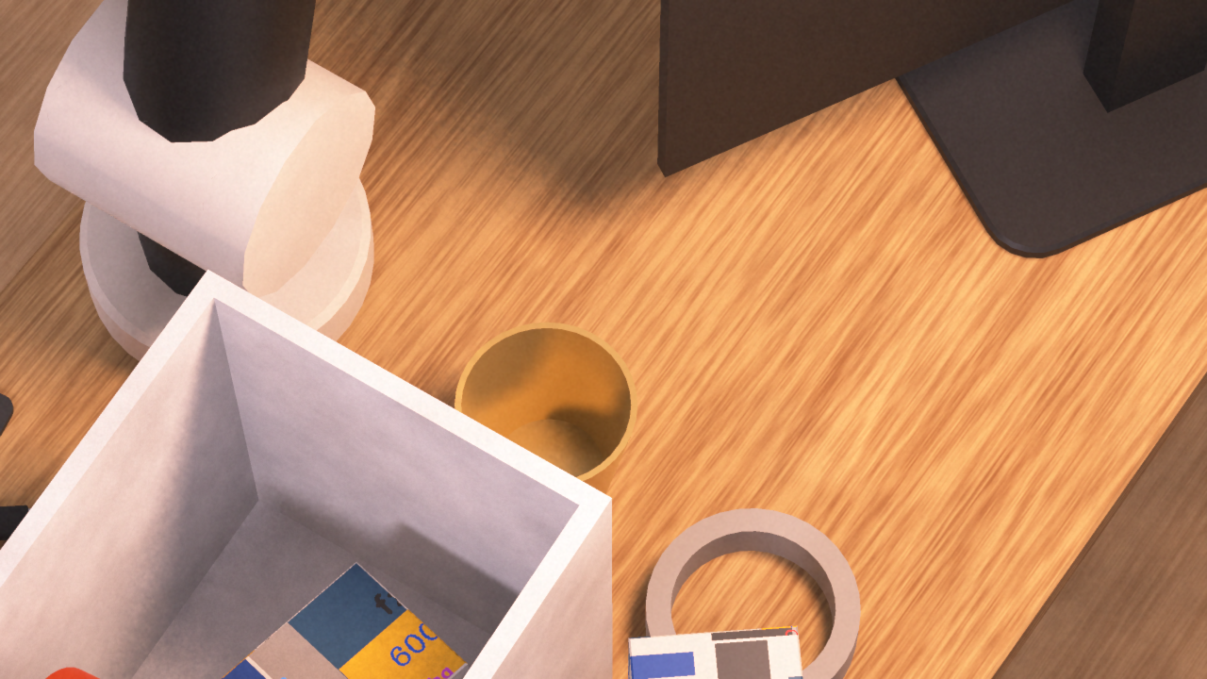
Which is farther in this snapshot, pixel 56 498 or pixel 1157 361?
pixel 1157 361

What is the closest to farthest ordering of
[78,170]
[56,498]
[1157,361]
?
[56,498] < [78,170] < [1157,361]

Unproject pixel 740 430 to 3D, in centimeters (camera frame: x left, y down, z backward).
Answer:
(-6.6, 4.3, -178.3)

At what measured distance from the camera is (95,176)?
1682mm

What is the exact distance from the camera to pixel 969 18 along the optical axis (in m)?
1.746

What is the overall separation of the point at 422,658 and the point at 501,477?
0.339 feet

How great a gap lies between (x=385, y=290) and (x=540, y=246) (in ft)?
0.260

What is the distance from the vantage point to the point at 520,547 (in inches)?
63.46

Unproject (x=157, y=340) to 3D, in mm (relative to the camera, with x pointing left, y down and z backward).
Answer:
(187, 1, -1561)

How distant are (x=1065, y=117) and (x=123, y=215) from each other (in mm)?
474

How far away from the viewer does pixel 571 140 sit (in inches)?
72.88

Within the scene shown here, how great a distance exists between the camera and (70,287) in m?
1.817

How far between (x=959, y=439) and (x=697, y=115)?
21.2 centimetres

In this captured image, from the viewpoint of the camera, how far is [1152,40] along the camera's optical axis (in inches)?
70.70

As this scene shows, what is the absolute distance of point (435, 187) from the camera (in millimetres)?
1840

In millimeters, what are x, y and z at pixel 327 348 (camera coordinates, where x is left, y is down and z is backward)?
(115, 4, -1559)

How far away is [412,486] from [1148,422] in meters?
0.379

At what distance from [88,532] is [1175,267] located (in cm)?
56.6

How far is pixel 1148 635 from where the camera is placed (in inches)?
107.26

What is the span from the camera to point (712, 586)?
68.85 inches

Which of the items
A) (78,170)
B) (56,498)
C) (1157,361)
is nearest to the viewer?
(56,498)

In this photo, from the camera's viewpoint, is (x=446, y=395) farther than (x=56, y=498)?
Yes
